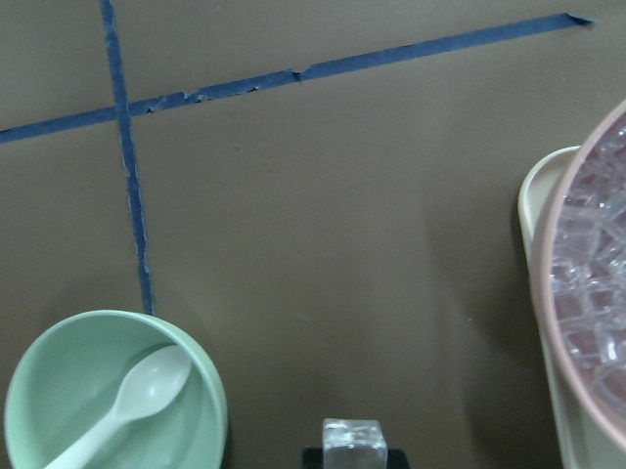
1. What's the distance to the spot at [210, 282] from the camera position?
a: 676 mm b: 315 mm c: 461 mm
b
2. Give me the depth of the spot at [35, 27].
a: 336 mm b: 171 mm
a
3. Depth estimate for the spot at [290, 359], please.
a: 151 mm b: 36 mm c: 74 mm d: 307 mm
d
